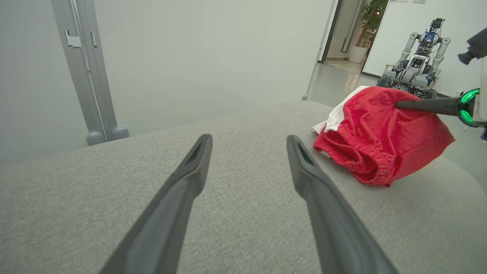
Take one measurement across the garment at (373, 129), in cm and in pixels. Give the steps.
True size ≈ 15.3 cm
Edge pixels: (345, 98), (412, 172)
Apparent size = sqrt((412 - 345)^2 + (172 - 98)^2) = 100 px
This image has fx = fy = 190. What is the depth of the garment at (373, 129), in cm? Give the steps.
Depth = focal length * true size / apparent size = 190 * 15.3 / 100 = 29.1 cm
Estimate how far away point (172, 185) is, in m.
0.07
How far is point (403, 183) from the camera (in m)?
0.29
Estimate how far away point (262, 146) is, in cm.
32.1
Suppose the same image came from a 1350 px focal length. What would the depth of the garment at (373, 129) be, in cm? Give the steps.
Depth = focal length * true size / apparent size = 1350 * 15.3 / 100 = 206.6 cm
